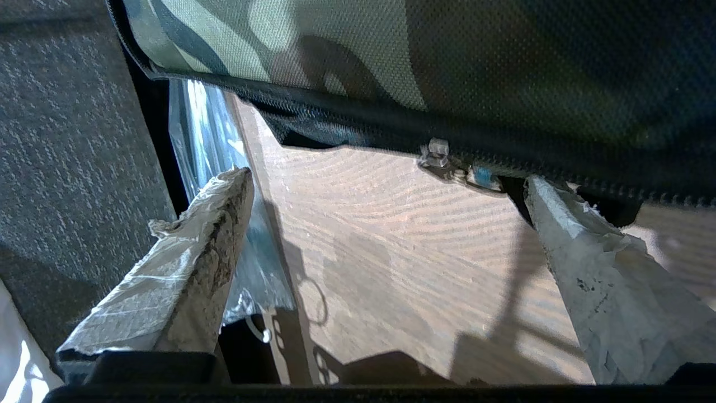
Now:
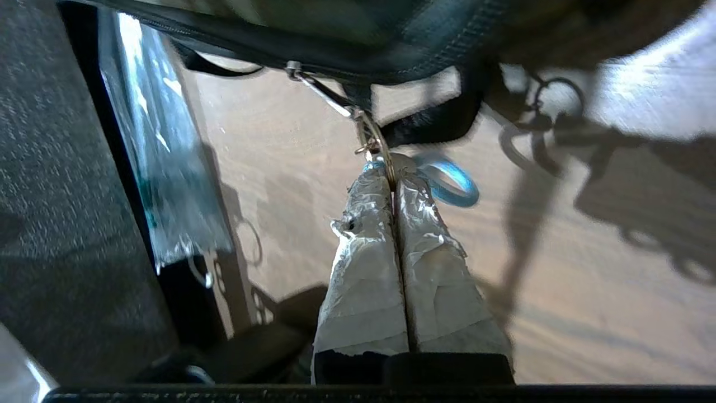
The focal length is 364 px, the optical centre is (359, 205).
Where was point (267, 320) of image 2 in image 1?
[331, 381]
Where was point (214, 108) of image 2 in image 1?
[278, 167]
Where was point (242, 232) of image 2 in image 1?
[305, 290]
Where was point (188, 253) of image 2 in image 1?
[249, 312]
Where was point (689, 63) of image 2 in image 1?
out of view
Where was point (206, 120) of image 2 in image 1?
[269, 178]
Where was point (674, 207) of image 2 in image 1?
out of view
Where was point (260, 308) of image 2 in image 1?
[323, 369]
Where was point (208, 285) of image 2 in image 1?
[265, 341]
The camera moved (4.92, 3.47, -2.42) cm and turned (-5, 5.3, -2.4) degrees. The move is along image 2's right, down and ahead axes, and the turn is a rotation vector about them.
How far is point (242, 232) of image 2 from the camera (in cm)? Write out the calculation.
Same point in image 1: (305, 290)
Lens distortion: small
Corrected for the turn = (305, 290) rotated by (5, -5.3, 2.4) degrees = (268, 255)
Shift in x = 268 - 242 = 26 px
Pixels from centre = 268 - 359 = -91 px
Depth = (focal length * move right - pixels from centre * move ahead) / shift = (364 * 4.92 - (-91) * (-2.42)) / 26 = (1790.88 - 220.22) / 26 = 1570.66 / 26 = 60.4 cm
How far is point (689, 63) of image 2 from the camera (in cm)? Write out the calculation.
Same point in image 1: out of view, so can't triangulate
Estimated depth ~ 17.3 cm
